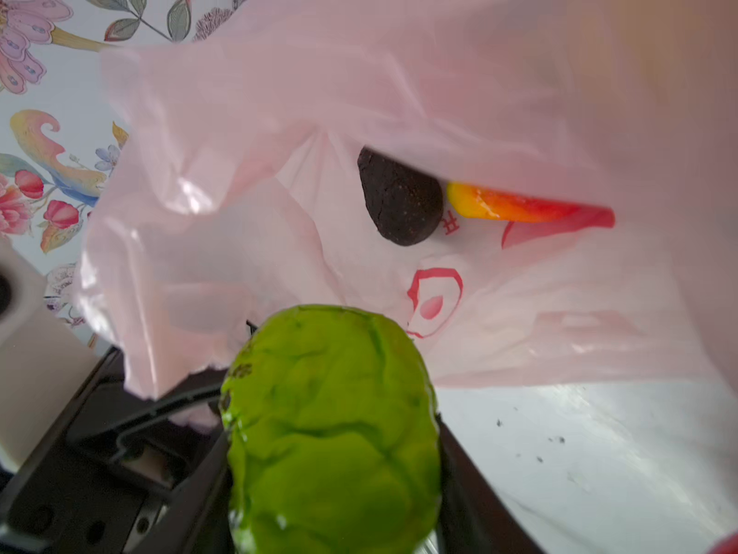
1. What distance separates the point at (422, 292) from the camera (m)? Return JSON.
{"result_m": 0.276}
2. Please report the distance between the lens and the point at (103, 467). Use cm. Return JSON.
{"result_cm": 12.1}
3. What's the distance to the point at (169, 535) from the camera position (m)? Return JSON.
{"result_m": 0.052}
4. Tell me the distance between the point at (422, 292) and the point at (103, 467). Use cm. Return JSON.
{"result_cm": 23.0}
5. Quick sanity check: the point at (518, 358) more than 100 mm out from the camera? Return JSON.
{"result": true}
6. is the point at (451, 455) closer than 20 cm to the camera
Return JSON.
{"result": true}
